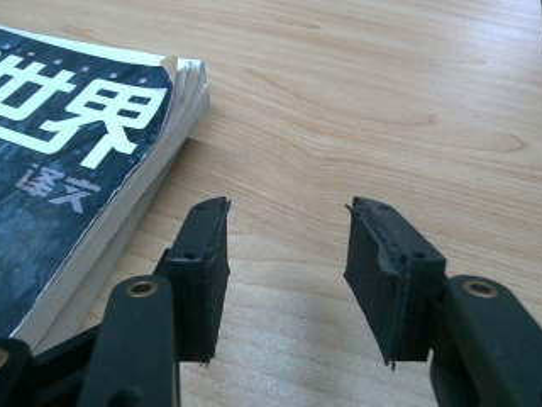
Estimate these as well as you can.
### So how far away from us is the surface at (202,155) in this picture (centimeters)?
16.1 cm.

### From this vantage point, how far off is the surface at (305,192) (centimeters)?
15.3 cm.

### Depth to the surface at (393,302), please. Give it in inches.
2.9 in.

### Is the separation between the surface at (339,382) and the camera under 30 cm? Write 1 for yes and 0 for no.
1

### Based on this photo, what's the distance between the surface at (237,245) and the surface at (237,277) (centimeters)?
1.3 cm.

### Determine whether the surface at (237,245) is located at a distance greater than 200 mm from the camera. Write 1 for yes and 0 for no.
0

